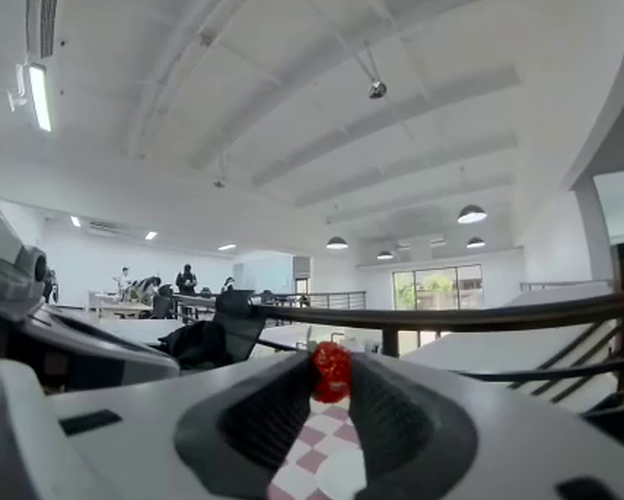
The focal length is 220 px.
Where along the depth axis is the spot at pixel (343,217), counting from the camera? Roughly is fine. 5.71 m
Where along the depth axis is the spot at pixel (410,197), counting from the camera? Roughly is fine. 4.99 m
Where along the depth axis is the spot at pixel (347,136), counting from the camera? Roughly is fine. 3.47 m
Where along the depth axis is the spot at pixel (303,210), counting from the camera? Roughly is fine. 5.71 m
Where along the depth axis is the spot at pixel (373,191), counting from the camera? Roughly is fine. 5.04 m
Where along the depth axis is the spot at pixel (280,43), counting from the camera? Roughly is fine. 1.85 m
